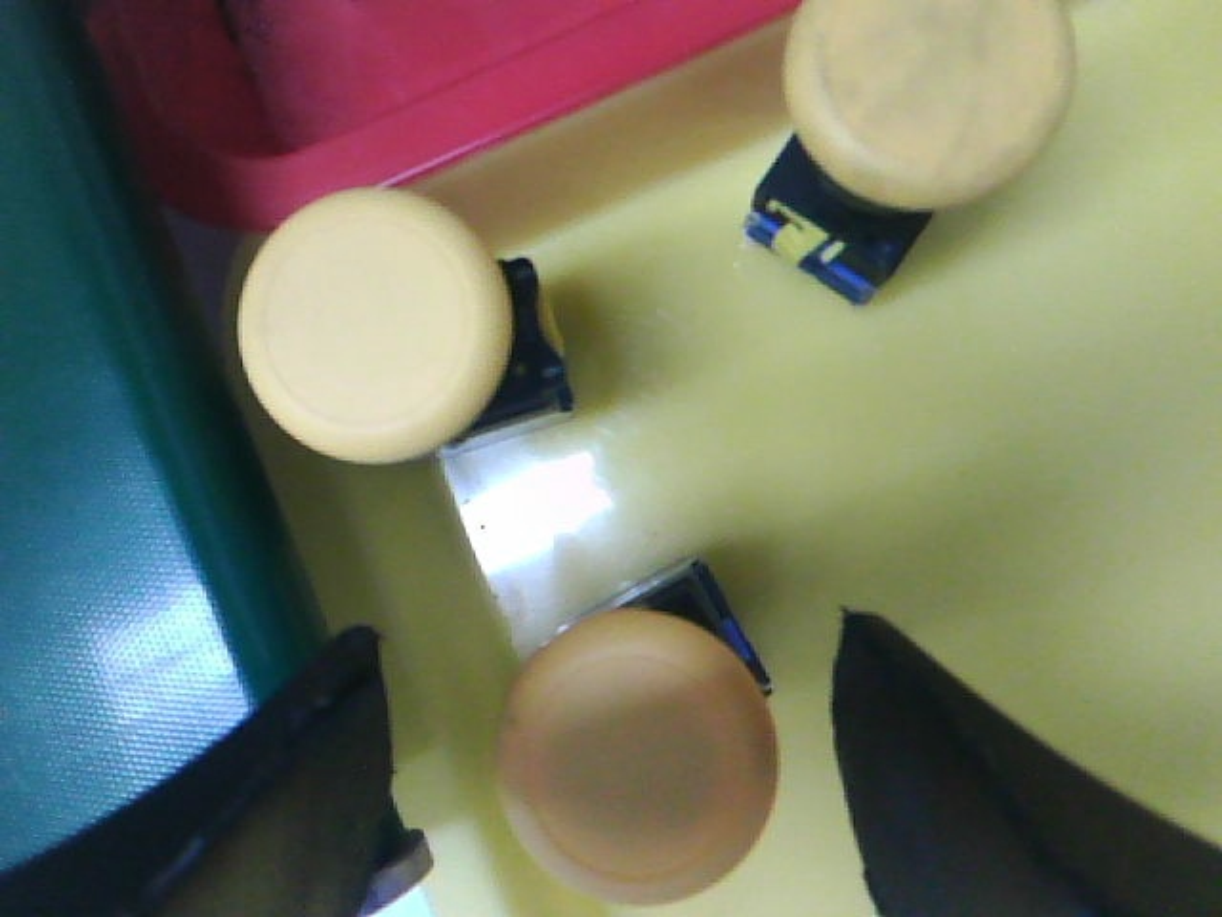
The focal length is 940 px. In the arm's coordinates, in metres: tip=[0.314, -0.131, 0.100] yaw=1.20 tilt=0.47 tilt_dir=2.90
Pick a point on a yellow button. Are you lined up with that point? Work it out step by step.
Yellow button: at (375, 316)
Spot straight below the gripper: (632, 685)
Gap right in the image ≈ -0.034 m
Gap up in the image ≈ 0.051 m
Image right, in the arm's axes = (cos(yaw), sin(yaw)) = (cos(1.20), sin(1.20)) = (0.362, 0.932)
Image up, in the arm's axes = (-sin(yaw), cos(yaw)) = (-0.932, 0.362)
Move = gap right × image right + gap up × image up = -0.034 × (0.362, 0.932) + 0.051 × (-0.932, 0.362) = (-0.060, -0.013) m
Goal = tip + move = (0.314, -0.131) + (-0.060, -0.013) = (0.254, -0.144) m
Distance to move = √((-0.060)² + (-0.013)²) = 0.061 m
Lined up (within 0.02 m)? 0.061 ≥ 0.02, so no
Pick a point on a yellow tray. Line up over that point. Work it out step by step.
Yellow tray: at (974, 457)
Spot straight below the gripper: (632, 685)
Gap right in the image ≈ 0.068 m
Gap up in the image ≈ 0.035 m
Image right, in the arm's axes = (cos(yaw), sin(yaw)) = (cos(1.20), sin(1.20)) = (0.362, 0.932)
Image up, in the arm's axes = (-sin(yaw), cos(yaw)) = (-0.932, 0.362)
Move = gap right × image right + gap up × image up = 0.068 × (0.362, 0.932) + 0.035 × (-0.932, 0.362) = (-0.008, 0.076) m
Goal = tip + move = (0.314, -0.131) + (-0.008, 0.076) = (0.306, -0.055) m
Distance to move = √((-0.008)² + 0.076²) = 0.076 m
Lined up already (within 0.02 m)? 0.076 ≥ 0.02, so no
